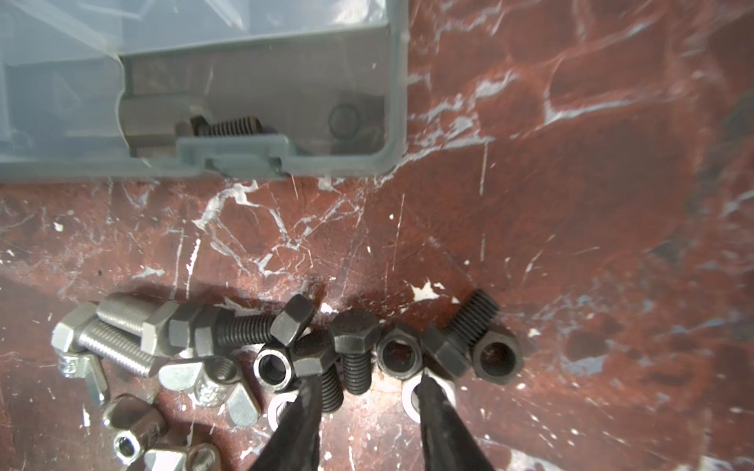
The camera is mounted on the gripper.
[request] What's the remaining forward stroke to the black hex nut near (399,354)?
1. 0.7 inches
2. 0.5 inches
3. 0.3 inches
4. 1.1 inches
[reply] 4.
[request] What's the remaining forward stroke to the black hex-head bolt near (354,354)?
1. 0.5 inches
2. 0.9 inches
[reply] 2.
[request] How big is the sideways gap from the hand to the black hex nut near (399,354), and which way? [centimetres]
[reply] Right by 1.6 centimetres
